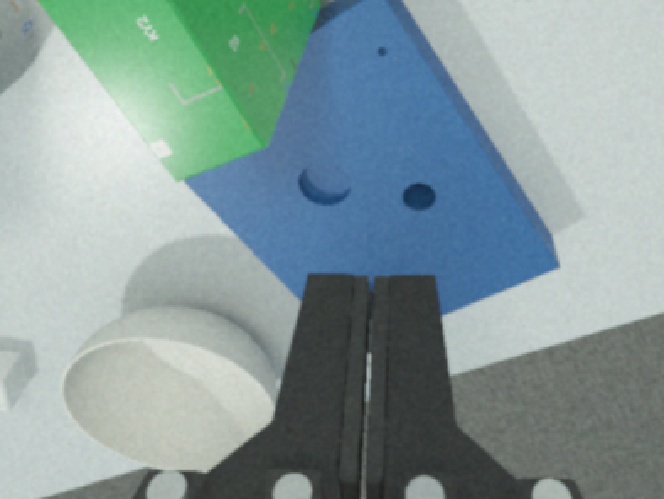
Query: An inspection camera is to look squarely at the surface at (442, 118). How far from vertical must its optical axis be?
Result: 0 deg
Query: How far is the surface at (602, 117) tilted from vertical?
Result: 90 deg
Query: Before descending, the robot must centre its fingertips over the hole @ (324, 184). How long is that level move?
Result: 99 millimeters
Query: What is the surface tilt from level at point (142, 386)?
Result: 46 deg
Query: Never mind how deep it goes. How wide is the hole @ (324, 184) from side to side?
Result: 24 millimeters
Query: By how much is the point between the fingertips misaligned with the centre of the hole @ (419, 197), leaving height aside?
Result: 99 millimeters
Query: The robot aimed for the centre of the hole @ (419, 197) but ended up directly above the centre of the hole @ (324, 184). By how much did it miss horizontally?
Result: 44 millimeters
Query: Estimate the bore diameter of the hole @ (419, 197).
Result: 16 millimeters
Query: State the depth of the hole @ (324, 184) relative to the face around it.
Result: 6 millimeters
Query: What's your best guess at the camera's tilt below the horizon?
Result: 49 deg
